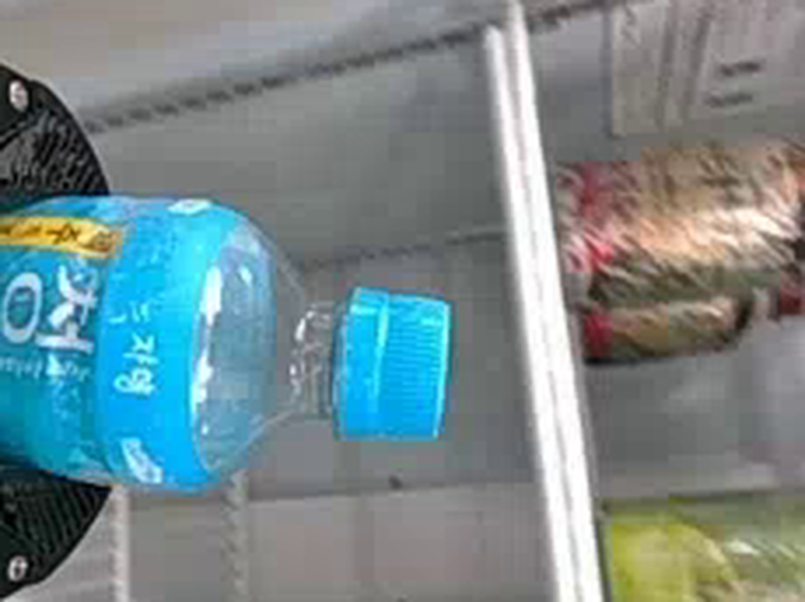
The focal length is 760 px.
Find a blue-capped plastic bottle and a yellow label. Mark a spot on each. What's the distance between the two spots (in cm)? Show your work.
Blue-capped plastic bottle: at (92, 337), depth ≈ 14.1 cm
Yellow label: at (82, 236), depth ≈ 15.0 cm
Gap across the image ≈ 2.1 cm
Depth gap = 15.0 - 14.1 = 0.9 cm
Distance = √(gap across the image² + depth gap²) = √(2.1² + 0.9²) = 2.3 cm
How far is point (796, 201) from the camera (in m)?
0.280
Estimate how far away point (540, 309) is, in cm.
25.3
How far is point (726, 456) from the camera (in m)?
0.542
